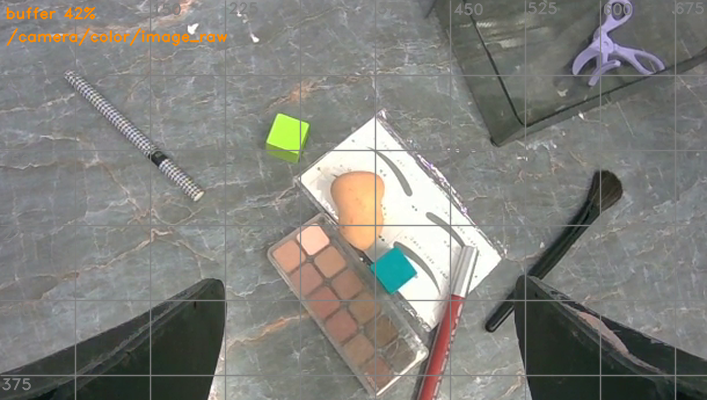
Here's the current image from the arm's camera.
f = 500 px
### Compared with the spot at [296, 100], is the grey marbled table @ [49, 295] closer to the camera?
yes

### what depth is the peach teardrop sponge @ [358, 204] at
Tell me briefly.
The depth is 34.8 centimeters.

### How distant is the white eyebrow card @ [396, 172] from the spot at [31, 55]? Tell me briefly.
They're about 28.0 centimeters apart.

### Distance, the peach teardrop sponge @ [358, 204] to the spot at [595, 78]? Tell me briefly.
Roughly 25.8 centimeters in a straight line.

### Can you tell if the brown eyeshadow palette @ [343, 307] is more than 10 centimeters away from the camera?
yes

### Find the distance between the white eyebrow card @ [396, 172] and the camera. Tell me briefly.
Roughly 39.5 centimeters from the viewpoint.

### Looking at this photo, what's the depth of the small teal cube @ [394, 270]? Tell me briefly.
35.1 centimeters or so.

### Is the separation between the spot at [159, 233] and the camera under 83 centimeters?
yes

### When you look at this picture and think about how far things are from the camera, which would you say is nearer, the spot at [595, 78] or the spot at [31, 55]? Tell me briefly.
The spot at [31, 55] is in front.

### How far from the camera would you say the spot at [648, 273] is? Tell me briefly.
About 41.0 centimeters.

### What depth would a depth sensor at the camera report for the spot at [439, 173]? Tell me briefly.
40.1 centimeters.

